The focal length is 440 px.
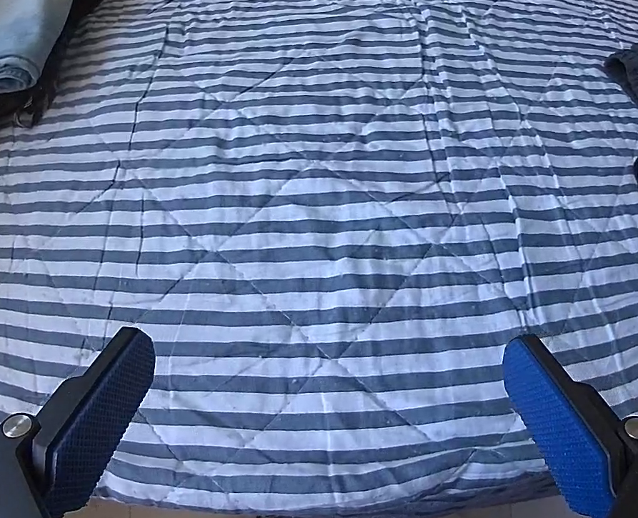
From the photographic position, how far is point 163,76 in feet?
1.153

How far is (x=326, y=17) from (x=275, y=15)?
0.176 ft

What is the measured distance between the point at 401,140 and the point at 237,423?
220 mm

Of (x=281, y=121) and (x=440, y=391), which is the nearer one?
(x=440, y=391)

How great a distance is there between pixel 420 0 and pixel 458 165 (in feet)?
0.808

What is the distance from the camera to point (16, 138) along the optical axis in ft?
1.054

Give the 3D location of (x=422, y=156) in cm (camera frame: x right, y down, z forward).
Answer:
(7.4, -7.2, 30.0)

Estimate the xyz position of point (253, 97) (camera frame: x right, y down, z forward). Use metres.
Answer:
(-0.053, -0.128, 0.332)

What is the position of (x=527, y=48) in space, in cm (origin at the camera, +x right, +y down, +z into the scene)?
(21.3, -20.7, 36.9)

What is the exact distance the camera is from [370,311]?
0.809 ft

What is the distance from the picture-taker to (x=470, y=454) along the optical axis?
20.5 cm

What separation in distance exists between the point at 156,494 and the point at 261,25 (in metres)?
0.406

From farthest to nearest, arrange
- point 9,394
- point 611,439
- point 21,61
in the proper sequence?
point 21,61 > point 9,394 > point 611,439

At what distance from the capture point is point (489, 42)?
1.219ft

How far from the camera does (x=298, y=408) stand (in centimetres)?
22.3

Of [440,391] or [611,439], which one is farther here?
[440,391]

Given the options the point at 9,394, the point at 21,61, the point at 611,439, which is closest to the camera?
the point at 611,439

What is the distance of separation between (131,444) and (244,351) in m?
0.085

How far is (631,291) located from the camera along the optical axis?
24.1 centimetres

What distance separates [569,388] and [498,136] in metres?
0.267

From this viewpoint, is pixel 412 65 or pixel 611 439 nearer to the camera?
pixel 611 439

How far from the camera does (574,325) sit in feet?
0.767

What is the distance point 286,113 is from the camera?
321 mm
